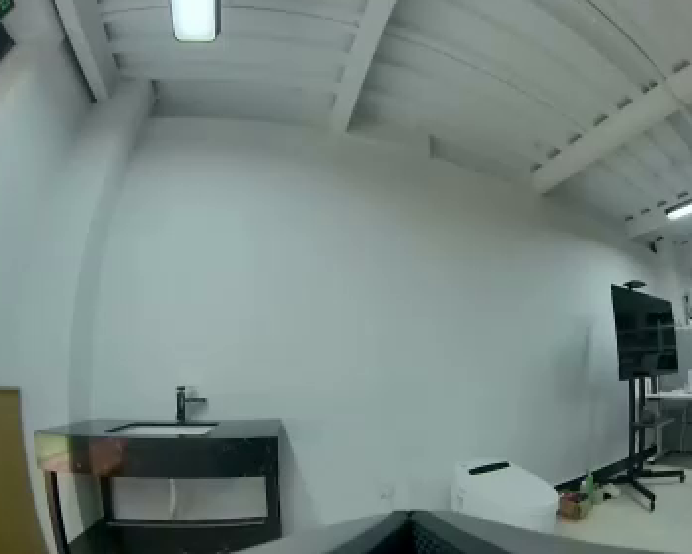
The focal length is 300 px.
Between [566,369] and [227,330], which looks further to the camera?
[566,369]

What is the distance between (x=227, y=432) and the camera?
1.056 metres

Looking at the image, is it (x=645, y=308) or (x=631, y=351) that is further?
(x=645, y=308)

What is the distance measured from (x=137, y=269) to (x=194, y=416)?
0.883 metres

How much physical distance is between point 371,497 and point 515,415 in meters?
1.197

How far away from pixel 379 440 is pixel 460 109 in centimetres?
237.7

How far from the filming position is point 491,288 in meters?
2.030

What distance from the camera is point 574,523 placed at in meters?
1.156

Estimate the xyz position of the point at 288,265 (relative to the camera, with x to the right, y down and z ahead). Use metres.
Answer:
(-0.330, -0.072, 1.778)

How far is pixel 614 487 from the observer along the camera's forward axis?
4.543 ft

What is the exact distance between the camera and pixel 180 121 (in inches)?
77.91

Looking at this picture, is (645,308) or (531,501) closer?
(531,501)

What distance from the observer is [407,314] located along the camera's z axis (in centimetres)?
182.1

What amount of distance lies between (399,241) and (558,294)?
151.9 centimetres

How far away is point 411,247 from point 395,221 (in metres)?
0.204

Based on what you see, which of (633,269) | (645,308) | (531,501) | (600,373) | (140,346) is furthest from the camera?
(633,269)

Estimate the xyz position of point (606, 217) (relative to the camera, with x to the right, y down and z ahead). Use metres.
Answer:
(2.973, -0.897, 2.795)

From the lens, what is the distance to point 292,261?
5.870 ft

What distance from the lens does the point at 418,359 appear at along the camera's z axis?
5.706 feet

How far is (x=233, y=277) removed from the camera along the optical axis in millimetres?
1695

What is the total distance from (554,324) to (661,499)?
1.764 metres

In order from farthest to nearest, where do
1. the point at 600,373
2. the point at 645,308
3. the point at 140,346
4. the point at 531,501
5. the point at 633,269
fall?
1. the point at 633,269
2. the point at 600,373
3. the point at 645,308
4. the point at 140,346
5. the point at 531,501

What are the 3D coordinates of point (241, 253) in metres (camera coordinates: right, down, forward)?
(-0.596, -0.147, 1.749)
